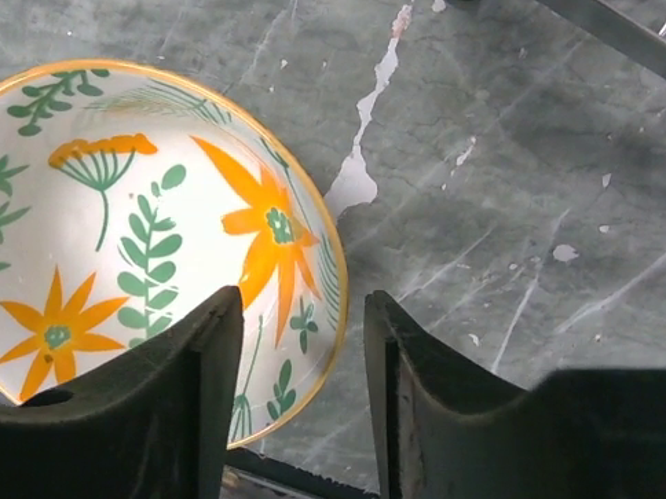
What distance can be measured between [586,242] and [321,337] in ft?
0.340

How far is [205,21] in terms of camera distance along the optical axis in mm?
174

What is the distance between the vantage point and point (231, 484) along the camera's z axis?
10.08 inches

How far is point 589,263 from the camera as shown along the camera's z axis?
196 mm

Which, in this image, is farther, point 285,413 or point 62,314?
point 62,314

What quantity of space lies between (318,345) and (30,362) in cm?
9.4

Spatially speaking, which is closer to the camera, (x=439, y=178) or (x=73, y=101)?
(x=73, y=101)

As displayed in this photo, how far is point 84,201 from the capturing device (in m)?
0.183

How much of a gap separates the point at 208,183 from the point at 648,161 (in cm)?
14.9

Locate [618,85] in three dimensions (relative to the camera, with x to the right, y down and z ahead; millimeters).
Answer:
(92, -53, 173)

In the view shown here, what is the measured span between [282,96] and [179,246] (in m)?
0.065

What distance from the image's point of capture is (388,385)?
9.7 centimetres

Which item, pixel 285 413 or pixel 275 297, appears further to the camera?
pixel 275 297

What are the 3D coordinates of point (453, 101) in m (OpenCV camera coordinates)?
(0.040, -0.049, 0.178)

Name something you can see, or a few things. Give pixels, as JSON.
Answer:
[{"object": "rack leg", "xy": [617, 19]}]

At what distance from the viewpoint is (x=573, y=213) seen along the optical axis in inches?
7.46

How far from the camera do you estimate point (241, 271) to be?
0.194m

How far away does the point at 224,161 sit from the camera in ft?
0.583
